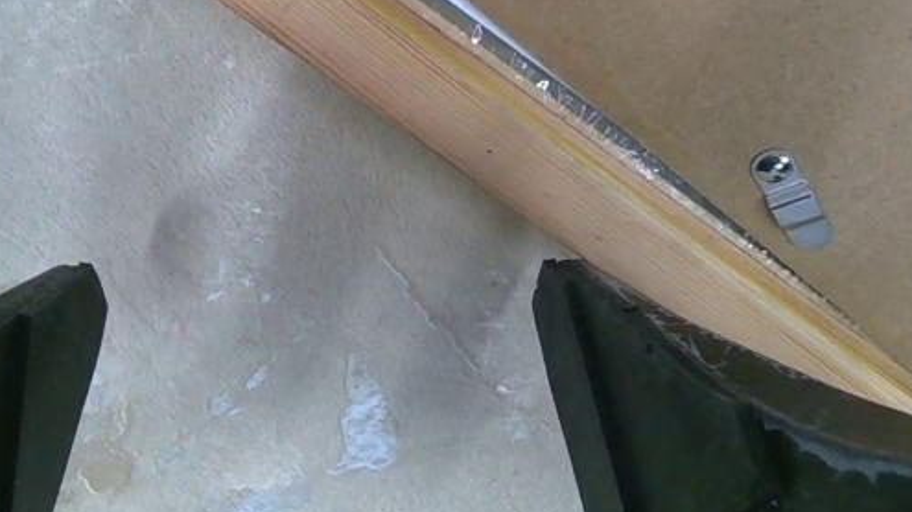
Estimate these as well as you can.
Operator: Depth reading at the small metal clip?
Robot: Seen from the camera, the small metal clip lies at a depth of 14.7 centimetres.
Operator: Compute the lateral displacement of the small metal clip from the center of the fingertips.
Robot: Compared with the fingertips, the small metal clip sits off to the side by 8.5 centimetres to the right.
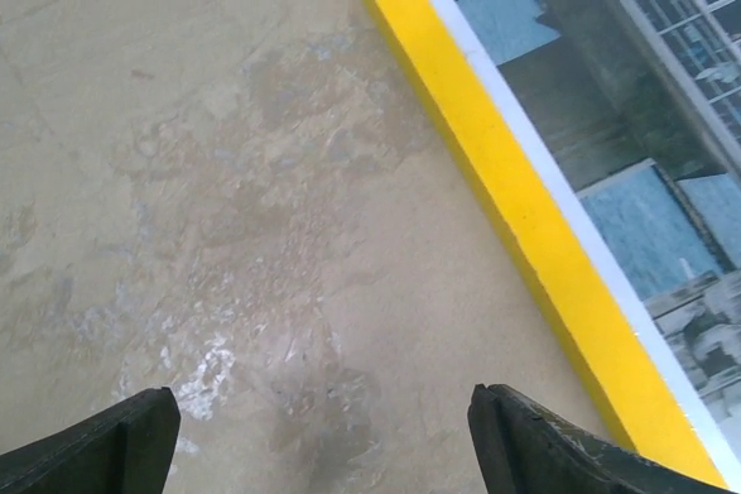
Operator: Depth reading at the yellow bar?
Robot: Seen from the camera, the yellow bar lies at a depth of 18.5 centimetres.
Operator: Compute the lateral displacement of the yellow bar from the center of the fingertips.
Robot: Compared with the fingertips, the yellow bar sits off to the side by 10.4 centimetres to the right.
